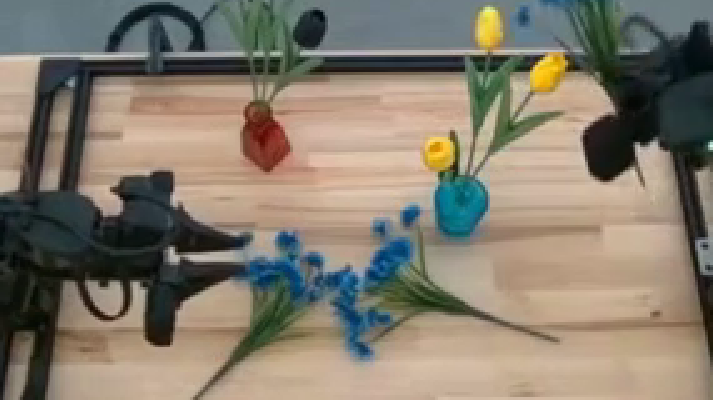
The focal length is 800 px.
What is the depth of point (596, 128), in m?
0.73
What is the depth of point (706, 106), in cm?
61.9
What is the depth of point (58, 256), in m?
0.71
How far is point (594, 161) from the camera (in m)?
0.74
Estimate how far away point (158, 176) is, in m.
0.85
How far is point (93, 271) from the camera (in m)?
0.78
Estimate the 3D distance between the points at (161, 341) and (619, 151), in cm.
47.0
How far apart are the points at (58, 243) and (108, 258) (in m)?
0.08
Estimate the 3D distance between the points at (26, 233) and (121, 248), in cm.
9.9
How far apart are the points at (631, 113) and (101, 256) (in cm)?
52.5
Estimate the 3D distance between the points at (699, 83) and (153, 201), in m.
0.49
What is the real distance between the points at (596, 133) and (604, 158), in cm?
2.5
